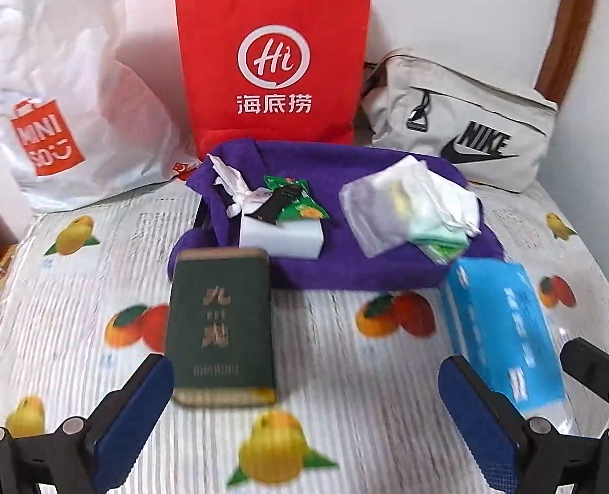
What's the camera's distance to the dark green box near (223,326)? Depth: 214 mm.
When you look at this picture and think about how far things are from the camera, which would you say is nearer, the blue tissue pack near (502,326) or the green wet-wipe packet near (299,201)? Pretty sure it's the blue tissue pack.
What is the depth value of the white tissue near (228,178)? About 372 mm from the camera.
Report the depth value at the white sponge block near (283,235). The white sponge block near (283,235) sits about 303 mm away.
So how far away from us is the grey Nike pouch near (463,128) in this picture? It's about 409 mm away.
